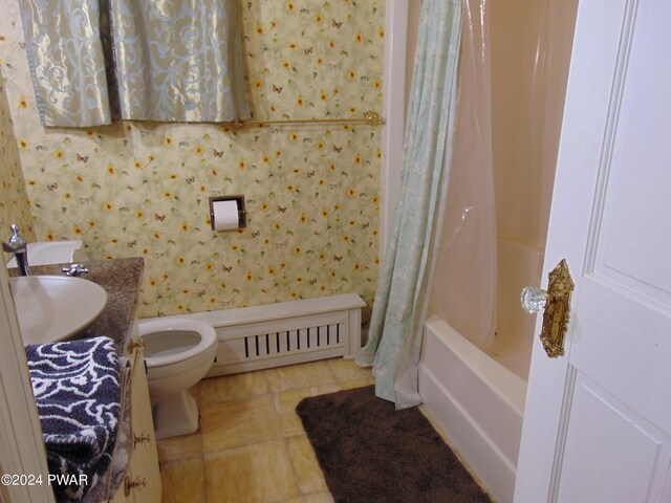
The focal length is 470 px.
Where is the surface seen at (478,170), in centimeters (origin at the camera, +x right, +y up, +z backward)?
(59, 33, -195)

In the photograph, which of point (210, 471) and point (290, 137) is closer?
point (210, 471)

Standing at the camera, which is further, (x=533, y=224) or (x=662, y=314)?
(x=533, y=224)

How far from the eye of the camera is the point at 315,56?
2.24 m

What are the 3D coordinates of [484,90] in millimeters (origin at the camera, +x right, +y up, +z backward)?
(582, 627, -1843)

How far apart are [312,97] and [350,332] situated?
48.5 inches

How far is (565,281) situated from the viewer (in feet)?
2.75

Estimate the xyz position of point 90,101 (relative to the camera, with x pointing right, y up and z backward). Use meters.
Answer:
(-1.00, 0.61, -1.93)

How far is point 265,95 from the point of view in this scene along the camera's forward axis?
2.23m

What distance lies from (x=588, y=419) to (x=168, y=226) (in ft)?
6.36

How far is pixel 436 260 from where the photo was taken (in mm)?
2072

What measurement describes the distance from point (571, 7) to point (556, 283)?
1.96m

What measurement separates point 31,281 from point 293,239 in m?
1.38

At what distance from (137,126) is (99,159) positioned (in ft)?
0.74

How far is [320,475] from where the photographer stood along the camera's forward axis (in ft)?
5.93

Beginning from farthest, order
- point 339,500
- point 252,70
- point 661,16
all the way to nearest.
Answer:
point 252,70
point 339,500
point 661,16

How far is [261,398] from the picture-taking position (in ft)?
7.40

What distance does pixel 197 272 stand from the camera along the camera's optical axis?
236 centimetres

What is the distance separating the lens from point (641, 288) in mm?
697

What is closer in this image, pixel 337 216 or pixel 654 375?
pixel 654 375

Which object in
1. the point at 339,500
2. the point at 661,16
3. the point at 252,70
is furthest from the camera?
the point at 252,70

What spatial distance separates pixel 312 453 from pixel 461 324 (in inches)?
34.2

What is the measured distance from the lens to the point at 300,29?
2191mm
